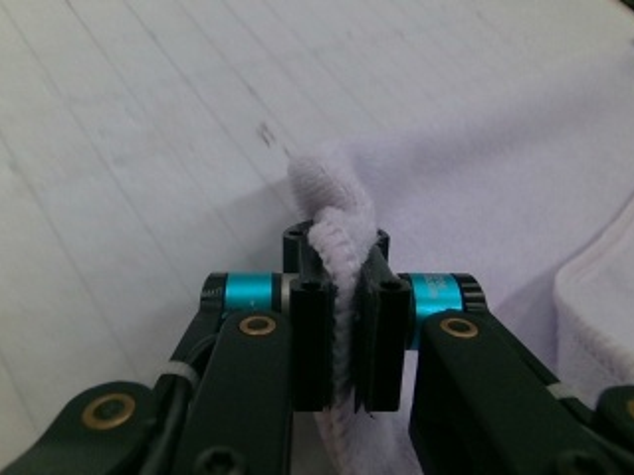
<question>In terms of depth, which comes first from the camera: pixel [387, 198] or pixel [331, 270]?
(A) pixel [387, 198]
(B) pixel [331, 270]</question>
<answer>(B) pixel [331, 270]</answer>
<question>whether pixel [187, 175] is farther from the viewer than pixel [355, 56]
(A) No
(B) Yes</question>
<answer>(A) No</answer>
<question>Is it pixel [199, 165] or pixel [94, 331] that's farther from the camera?
(A) pixel [94, 331]
(B) pixel [199, 165]</question>
<answer>(B) pixel [199, 165]</answer>
<question>What is the depth value of pixel [583, 363]?
(A) 7.2 cm
(B) 13.5 cm
(C) 3.9 cm
(D) 2.1 cm</question>
<answer>(B) 13.5 cm</answer>
<question>Could you tell me how far apart pixel [94, 331] and pixel [355, 56] really are?
(A) 55.8 cm
(B) 15.3 cm
(C) 29.2 cm</question>
<answer>(B) 15.3 cm</answer>
